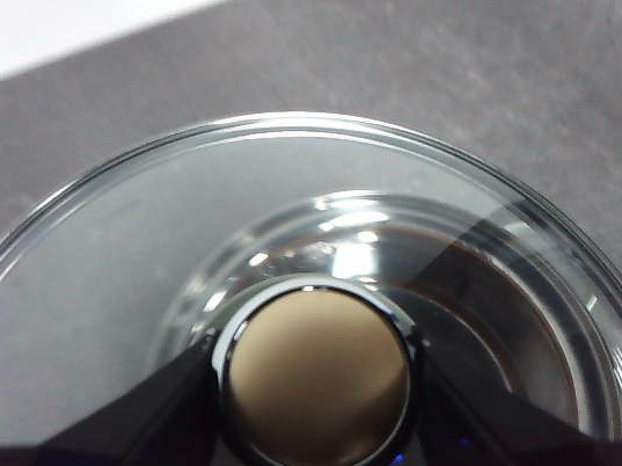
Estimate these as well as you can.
(1) distance camera the surface at (168, 449)
Solution: 9 centimetres
(2) Which of these is closer to the viewer: the surface at (549, 272) or the surface at (127, 89)?
Solution: the surface at (549, 272)
(3) Do you think the surface at (11, 247) or the surface at (189, 422) is closer to the camera?
Solution: the surface at (189, 422)
(4) Give me the depth of the surface at (99, 403).
Solution: 36 centimetres
